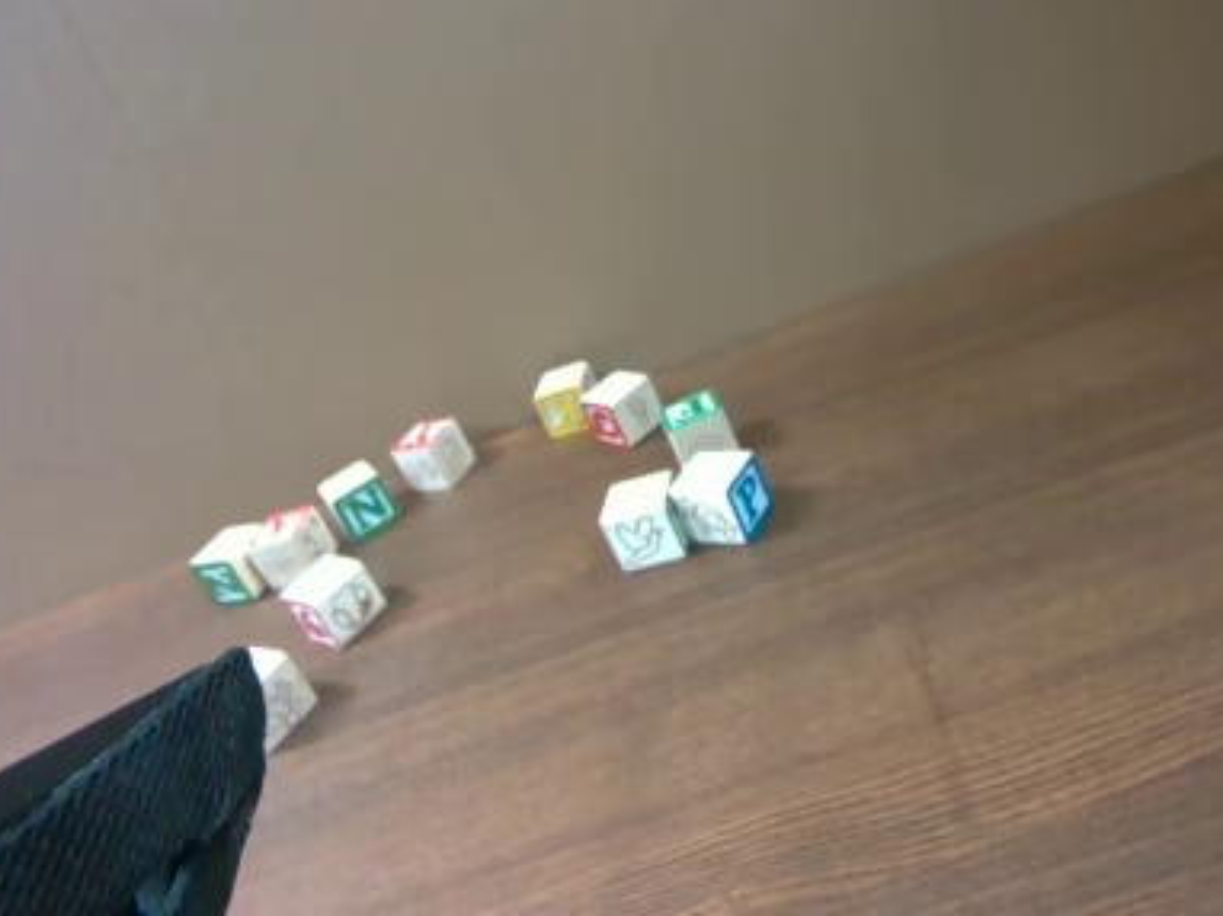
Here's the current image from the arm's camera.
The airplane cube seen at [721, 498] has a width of four centimetres.
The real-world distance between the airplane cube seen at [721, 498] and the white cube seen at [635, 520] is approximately four centimetres.
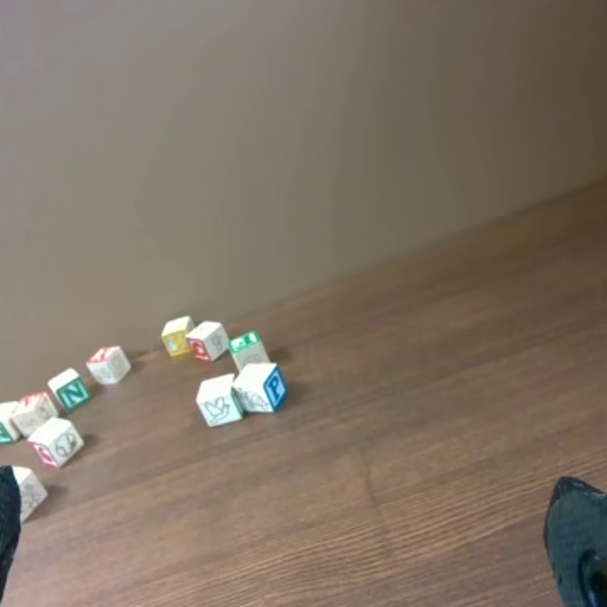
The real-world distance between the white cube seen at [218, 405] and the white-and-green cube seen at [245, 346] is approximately seven centimetres.
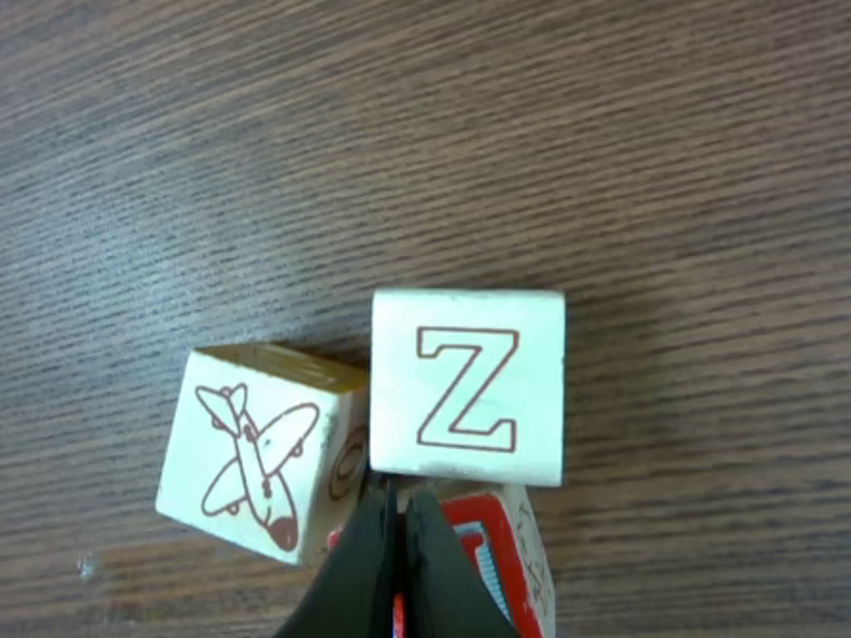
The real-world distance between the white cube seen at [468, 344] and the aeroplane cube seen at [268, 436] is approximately four centimetres.
